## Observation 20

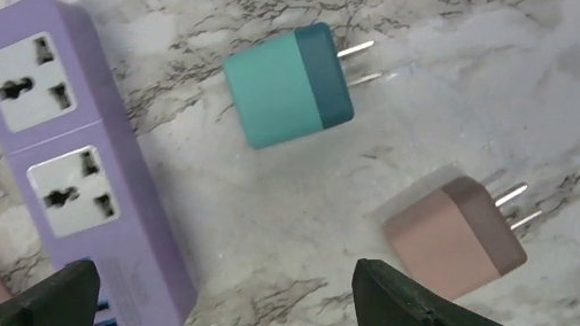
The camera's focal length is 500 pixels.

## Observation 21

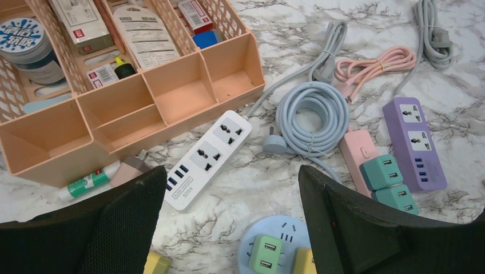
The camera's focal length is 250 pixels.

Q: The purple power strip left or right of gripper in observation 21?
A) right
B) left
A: A
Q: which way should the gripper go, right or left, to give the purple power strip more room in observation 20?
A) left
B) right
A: B
